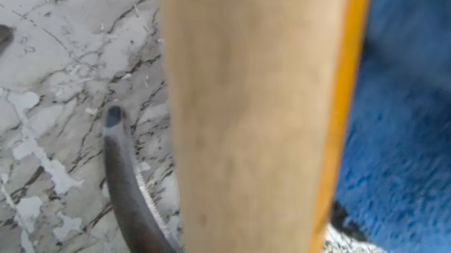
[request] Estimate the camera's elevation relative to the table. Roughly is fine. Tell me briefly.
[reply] The camera is at 16 centimetres.
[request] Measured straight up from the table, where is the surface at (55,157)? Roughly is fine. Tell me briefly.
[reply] It's 0 centimetres up.
